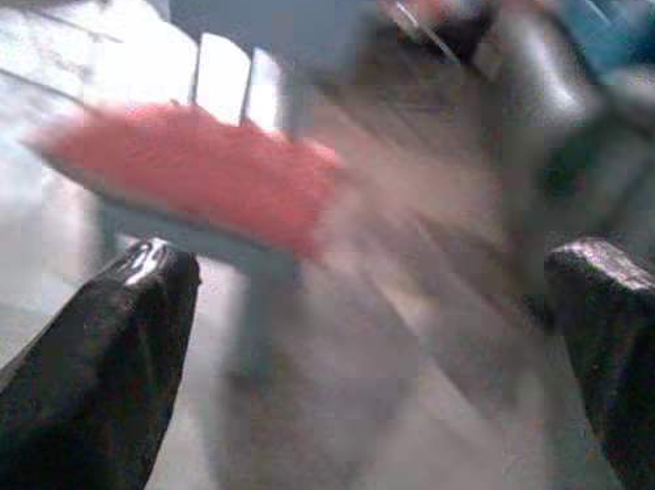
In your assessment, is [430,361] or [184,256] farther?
[430,361]

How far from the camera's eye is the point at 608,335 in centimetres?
8.1

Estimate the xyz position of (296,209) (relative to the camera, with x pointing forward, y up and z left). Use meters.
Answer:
(0.760, 0.051, 0.044)

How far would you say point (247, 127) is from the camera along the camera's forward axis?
0.85 m

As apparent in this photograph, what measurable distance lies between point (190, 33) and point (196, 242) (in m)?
0.35

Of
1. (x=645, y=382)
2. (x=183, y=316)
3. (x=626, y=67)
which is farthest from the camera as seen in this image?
(x=626, y=67)

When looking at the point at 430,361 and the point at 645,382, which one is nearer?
the point at 645,382

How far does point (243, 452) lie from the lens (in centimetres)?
83.6

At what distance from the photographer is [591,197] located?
0.92 meters

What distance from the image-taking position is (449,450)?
0.89 meters

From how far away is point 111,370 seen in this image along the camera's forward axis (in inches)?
2.60

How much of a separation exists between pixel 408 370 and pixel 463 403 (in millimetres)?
111

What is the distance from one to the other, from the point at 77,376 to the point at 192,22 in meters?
0.89

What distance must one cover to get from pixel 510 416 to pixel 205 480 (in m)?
0.53

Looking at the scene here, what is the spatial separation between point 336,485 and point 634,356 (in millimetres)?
832

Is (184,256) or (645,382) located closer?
(645,382)

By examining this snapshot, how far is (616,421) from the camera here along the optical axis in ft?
0.26

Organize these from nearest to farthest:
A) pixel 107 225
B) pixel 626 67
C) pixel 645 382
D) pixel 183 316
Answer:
pixel 645 382, pixel 183 316, pixel 107 225, pixel 626 67

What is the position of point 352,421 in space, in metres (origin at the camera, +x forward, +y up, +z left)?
(0.896, -0.293, -0.042)

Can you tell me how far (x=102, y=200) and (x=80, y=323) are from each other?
0.76 metres

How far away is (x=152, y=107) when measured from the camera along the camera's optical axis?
2.756ft

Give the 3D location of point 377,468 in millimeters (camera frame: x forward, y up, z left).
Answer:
(852, -352, -79)

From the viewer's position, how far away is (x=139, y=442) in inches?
3.01
